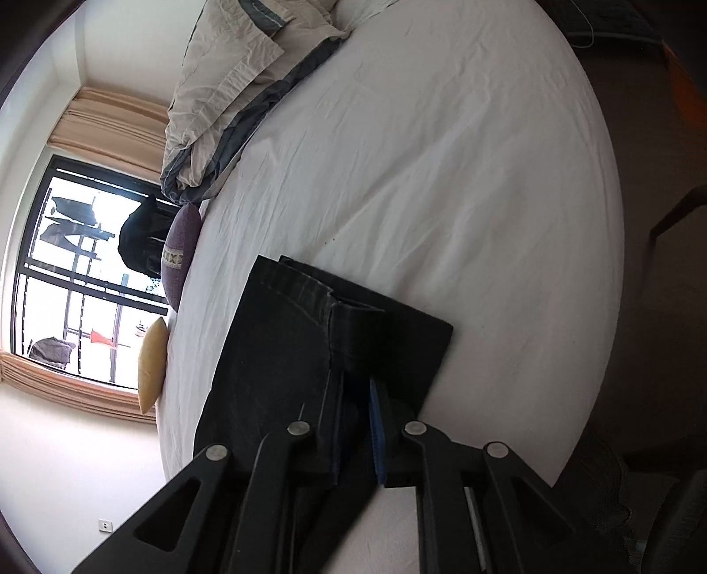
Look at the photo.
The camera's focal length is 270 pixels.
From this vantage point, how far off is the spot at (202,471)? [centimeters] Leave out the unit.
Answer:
5.6
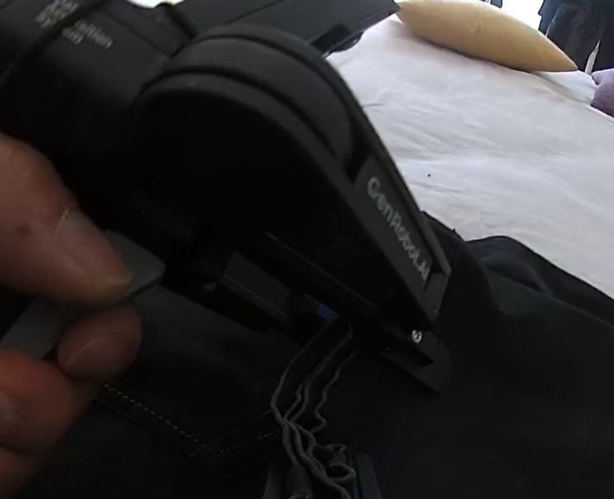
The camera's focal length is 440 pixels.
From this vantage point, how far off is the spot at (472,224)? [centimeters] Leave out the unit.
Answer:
29.4
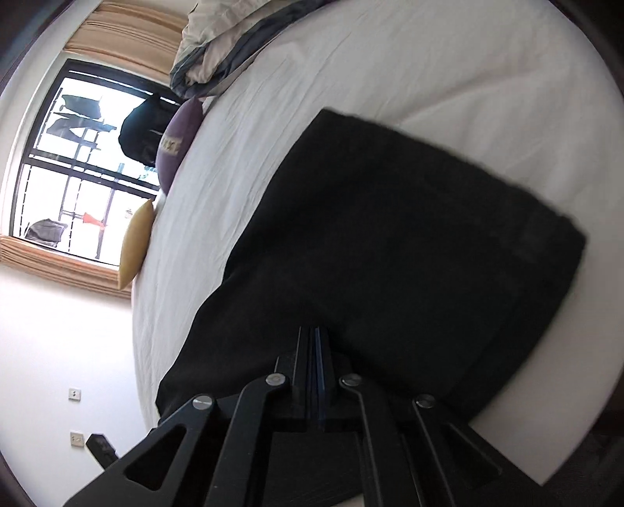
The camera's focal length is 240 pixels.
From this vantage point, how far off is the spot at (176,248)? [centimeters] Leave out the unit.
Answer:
40.3
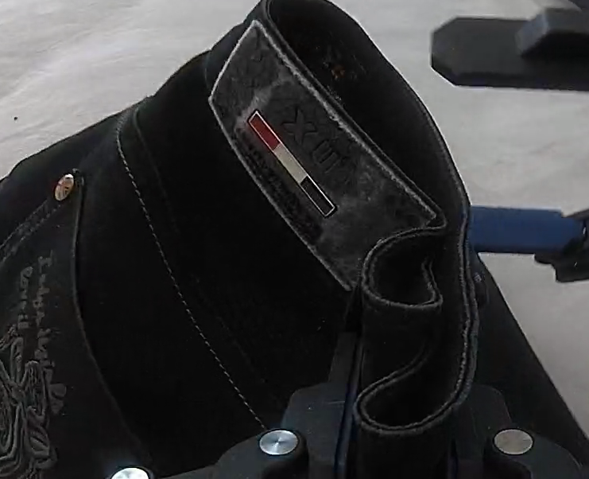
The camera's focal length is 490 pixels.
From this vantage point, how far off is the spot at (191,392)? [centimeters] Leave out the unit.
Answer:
16.1
